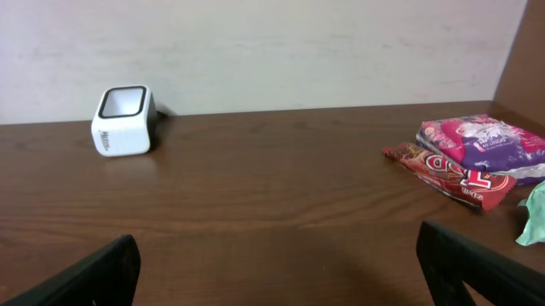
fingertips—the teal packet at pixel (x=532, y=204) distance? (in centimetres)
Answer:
Straight-line range from the fingertips to the teal packet at pixel (x=532, y=204): 34 centimetres.
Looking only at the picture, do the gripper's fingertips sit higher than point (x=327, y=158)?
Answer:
No.
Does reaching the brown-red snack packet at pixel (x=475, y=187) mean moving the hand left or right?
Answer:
From the hand's current position, the brown-red snack packet at pixel (x=475, y=187) is to the right.
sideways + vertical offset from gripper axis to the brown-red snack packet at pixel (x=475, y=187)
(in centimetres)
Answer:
To line the gripper up with the brown-red snack packet at pixel (x=475, y=187) in its own frame, it should move 23 centimetres to the right and 10 centimetres down.
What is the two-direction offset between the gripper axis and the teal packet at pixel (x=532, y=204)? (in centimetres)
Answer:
The in-plane displacement from the gripper axis to the teal packet at pixel (x=532, y=204) amounts to 27 centimetres to the right and 10 centimetres down.
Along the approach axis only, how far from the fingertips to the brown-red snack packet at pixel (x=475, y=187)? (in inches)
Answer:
The remaining forward travel before the fingers are even with the brown-red snack packet at pixel (x=475, y=187) is 8 inches.
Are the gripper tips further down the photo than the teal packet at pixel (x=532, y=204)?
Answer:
Yes.
